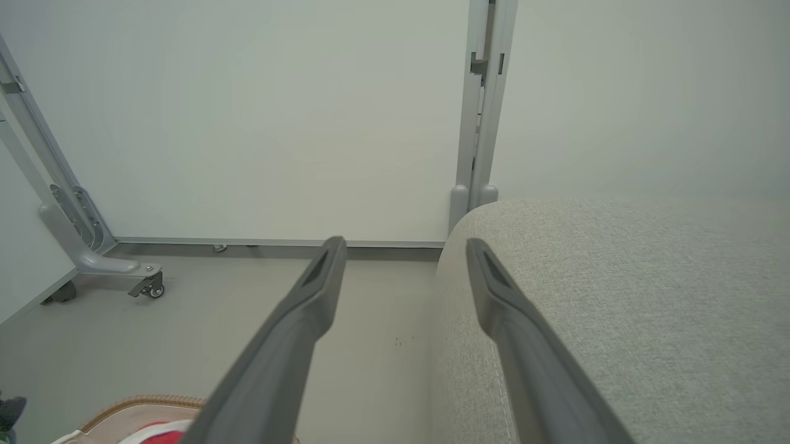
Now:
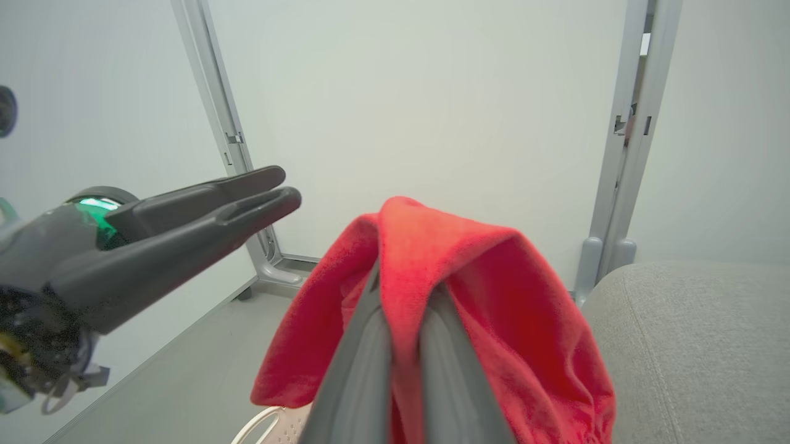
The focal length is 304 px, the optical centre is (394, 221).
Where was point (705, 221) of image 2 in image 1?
[554, 161]
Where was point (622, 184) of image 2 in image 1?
[481, 128]
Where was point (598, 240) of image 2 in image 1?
[465, 188]
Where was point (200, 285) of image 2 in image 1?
out of view
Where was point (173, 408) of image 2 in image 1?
out of view
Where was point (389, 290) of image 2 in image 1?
moved
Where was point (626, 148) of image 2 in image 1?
[483, 88]
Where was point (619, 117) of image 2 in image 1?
[474, 54]
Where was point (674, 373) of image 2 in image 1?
hidden
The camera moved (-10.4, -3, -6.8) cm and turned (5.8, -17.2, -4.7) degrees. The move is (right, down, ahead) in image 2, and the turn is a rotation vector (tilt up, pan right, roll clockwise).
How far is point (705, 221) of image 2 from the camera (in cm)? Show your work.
In image 1: (554, 161)
Lens distortion: too large to triangulate
Depth by eye: about 58.3 cm
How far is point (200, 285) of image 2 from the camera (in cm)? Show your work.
In image 1: out of view, so can't triangulate
Depth by eye: about 79.7 cm
